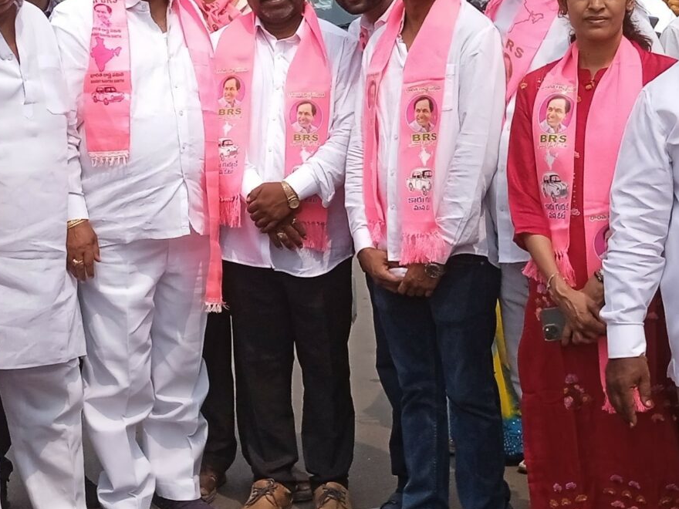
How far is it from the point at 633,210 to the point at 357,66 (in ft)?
5.81

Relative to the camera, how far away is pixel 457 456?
192 inches

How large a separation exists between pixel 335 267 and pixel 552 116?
1345mm

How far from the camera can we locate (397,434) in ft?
17.9

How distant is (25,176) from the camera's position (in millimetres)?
4912

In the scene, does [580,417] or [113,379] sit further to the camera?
[113,379]

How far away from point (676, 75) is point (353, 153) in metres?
1.57

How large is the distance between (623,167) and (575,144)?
360 mm

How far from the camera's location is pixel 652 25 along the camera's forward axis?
5314mm

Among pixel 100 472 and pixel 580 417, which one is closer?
pixel 580 417

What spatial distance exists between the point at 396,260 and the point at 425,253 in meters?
0.13

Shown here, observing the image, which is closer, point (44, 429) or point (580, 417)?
point (580, 417)

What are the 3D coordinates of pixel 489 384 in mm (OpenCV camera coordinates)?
(491, 427, 4809)

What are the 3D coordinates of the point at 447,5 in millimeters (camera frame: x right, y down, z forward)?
(350, -814, 4823)

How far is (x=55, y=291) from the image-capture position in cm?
499

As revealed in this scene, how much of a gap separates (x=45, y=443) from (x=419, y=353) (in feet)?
4.44

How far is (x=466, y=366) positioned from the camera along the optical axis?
4801 mm

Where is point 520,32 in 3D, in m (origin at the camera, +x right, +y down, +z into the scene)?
(0.61, -0.75, 4.99)

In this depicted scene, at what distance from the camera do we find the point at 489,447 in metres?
4.84

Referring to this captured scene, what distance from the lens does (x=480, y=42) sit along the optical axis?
477cm

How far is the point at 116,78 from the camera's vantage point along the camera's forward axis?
5.23 meters
